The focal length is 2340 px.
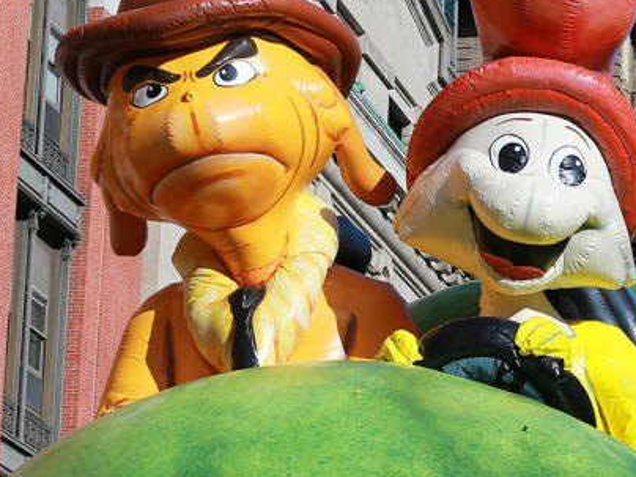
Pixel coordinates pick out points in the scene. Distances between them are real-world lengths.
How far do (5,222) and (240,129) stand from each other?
17.6 metres

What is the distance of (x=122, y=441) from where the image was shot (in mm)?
4500

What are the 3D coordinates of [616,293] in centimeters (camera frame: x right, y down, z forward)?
(82, 15, 640)

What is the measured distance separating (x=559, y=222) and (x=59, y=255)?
19558mm

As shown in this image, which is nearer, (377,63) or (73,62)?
(73,62)

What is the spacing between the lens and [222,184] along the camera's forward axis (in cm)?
611

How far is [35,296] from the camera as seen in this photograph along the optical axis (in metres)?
24.7

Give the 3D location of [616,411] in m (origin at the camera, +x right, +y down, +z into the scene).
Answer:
(0.74, 0.43, 5.76)

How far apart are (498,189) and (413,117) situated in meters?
28.7

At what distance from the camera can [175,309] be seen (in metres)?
6.40

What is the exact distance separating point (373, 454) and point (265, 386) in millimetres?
311

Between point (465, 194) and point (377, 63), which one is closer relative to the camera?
point (465, 194)

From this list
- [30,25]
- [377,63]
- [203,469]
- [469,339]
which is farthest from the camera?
[377,63]

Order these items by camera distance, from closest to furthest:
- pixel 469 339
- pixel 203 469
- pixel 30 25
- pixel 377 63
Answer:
pixel 203 469 < pixel 469 339 < pixel 30 25 < pixel 377 63

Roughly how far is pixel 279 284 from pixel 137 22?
801mm

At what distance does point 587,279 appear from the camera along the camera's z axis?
6192 mm

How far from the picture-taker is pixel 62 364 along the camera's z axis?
2501cm

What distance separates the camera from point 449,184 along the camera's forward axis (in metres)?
6.17

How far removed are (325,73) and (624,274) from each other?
38.9 inches

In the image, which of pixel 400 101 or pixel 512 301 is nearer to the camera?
pixel 512 301

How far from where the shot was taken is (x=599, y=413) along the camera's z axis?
18.9ft

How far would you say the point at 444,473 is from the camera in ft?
14.4

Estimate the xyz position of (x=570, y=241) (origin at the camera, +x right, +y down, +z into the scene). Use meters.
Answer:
(0.66, 0.01, 6.13)
